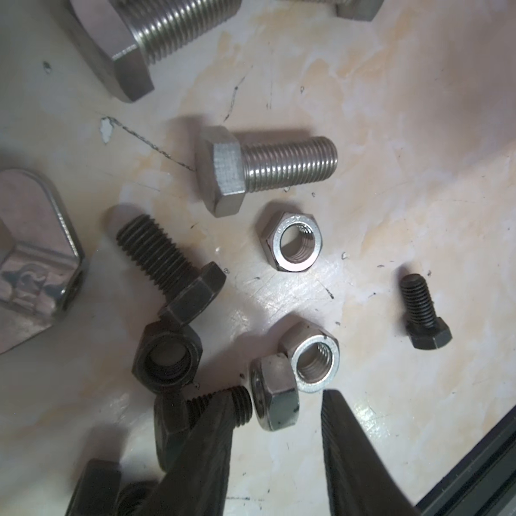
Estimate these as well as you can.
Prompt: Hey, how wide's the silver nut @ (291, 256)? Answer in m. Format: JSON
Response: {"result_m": 0.024}

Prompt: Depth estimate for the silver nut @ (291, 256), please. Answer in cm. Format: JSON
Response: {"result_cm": 11.7}

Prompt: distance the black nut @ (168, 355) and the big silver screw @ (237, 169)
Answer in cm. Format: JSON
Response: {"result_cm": 6.4}

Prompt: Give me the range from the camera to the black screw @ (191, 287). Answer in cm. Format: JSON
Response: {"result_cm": 8.5}

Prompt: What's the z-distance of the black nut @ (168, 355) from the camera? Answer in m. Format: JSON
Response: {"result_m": 0.099}

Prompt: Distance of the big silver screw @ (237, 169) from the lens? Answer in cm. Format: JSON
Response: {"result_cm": 8.3}

